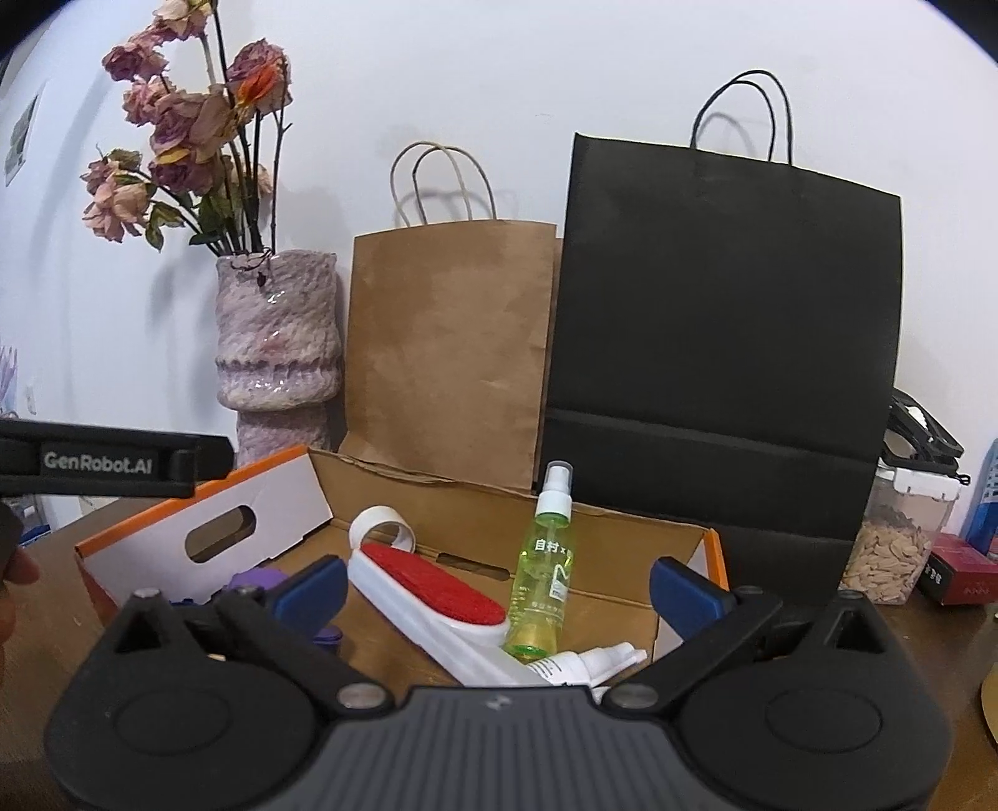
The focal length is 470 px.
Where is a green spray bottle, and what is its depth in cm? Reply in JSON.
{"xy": [546, 568], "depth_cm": 25.8}
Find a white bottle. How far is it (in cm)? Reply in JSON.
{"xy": [587, 665], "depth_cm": 20.4}
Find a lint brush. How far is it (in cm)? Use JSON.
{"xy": [431, 596], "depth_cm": 22.9}
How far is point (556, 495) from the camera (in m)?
0.29
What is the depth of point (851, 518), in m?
0.27
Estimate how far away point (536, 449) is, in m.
0.37
